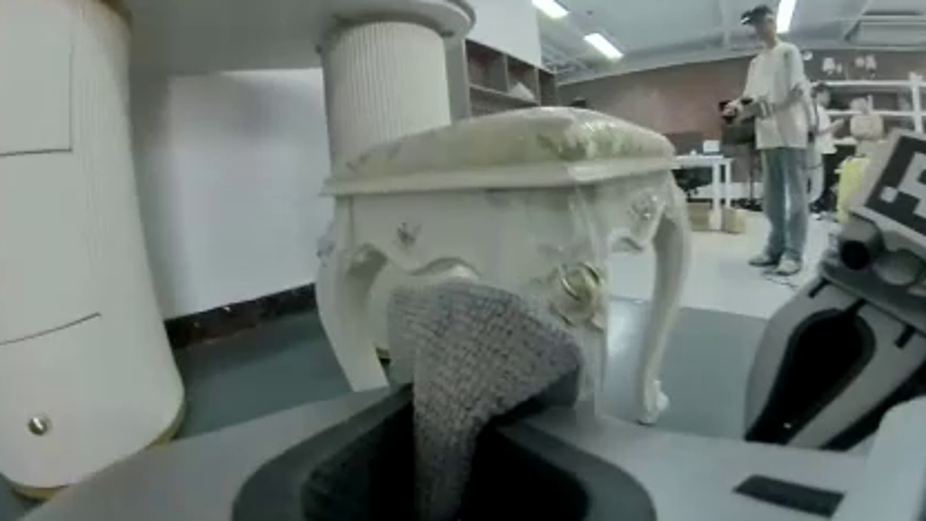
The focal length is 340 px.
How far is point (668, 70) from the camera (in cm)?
448.5
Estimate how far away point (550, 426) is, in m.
0.078
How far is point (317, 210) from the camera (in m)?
1.018
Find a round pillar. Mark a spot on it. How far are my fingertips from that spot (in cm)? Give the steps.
Where the fingertips would meet: pixel (456, 377), depth ≈ 11.0 cm
Round pillar: pixel (392, 87), depth ≈ 62.5 cm
Forward = object depth - fingertip depth = 62.5 - 11.0 = 51.5 cm
Right of the fingertips ≈ -8.7 cm
Down from the fingertips ≈ -31.6 cm
Straight-line distance = √(forward² + right² + down²) = √(51.5² + (-8.7)² + (-31.6)²) = 61.0 cm
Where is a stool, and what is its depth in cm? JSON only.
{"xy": [501, 212], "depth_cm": 17.6}
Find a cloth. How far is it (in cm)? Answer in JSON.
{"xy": [479, 346], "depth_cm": 9.0}
